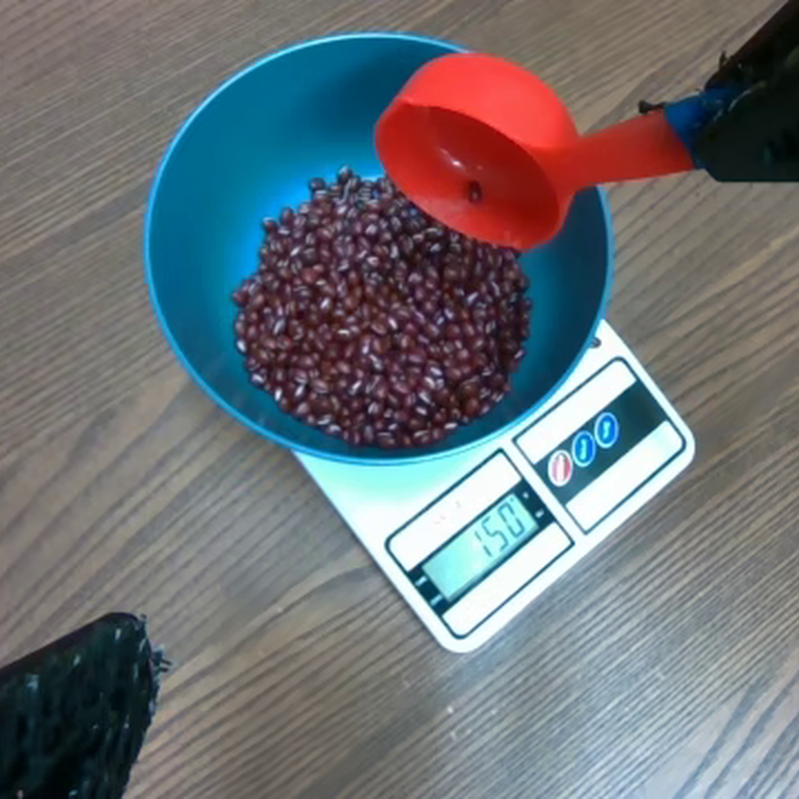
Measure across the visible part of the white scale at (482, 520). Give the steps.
True size ≈ 15.0 cm
Opposite edges: (377, 560), (638, 364)
Size in pixels = √((638 − 377)² + (560 − 364)²) = 326 px
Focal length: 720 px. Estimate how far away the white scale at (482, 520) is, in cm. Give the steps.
Distance = focal length × true size ÷ size in pixels = 720 × 15.0 ÷ 326 = 33.1 cm
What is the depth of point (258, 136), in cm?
29.0
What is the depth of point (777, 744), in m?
0.333
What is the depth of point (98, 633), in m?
0.085
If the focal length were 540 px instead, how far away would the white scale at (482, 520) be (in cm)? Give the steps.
Distance = focal length × true size ÷ size in pixels = 540 × 15.0 ÷ 326 = 24.8 cm
